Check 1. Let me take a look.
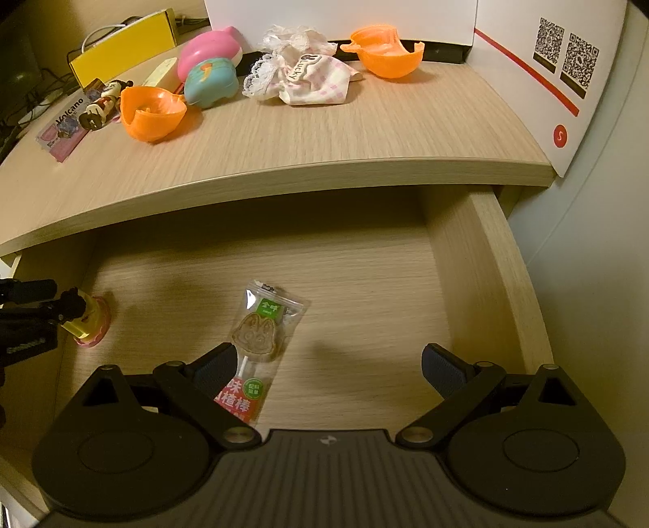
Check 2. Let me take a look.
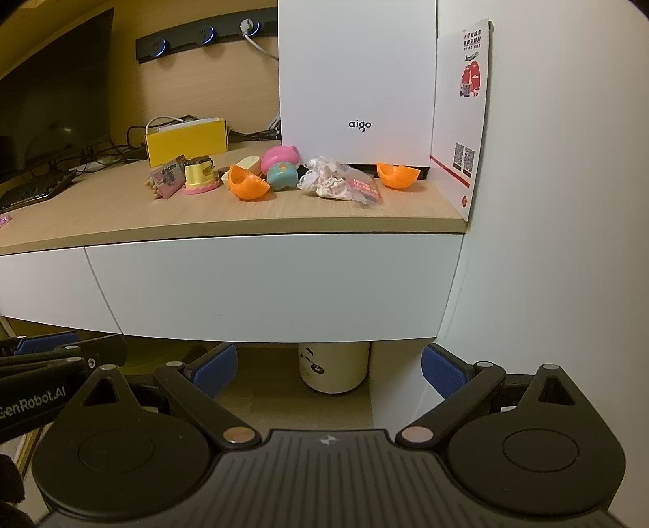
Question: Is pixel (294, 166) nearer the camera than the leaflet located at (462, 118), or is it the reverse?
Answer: the leaflet located at (462, 118)

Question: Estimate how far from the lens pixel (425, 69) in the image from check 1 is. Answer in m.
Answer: about 0.183 metres

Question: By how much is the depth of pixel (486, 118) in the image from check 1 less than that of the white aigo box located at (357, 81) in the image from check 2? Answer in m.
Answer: 0.168 metres

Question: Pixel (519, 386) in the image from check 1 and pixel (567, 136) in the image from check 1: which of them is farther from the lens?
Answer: pixel (567, 136) in the image from check 1

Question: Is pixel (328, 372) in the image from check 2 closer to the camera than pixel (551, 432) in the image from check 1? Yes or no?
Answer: no

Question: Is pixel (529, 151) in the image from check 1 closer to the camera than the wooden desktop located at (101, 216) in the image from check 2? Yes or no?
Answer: yes

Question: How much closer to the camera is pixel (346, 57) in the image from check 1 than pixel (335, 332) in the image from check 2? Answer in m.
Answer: 0.175 metres

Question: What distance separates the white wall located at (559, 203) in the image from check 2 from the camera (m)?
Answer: about 0.156 metres

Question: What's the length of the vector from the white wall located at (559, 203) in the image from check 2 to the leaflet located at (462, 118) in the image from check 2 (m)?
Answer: about 0.164 metres

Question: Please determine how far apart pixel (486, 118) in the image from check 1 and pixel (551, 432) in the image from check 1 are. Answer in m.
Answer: about 0.170 metres

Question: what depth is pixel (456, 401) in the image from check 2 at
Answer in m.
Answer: about 0.069 metres

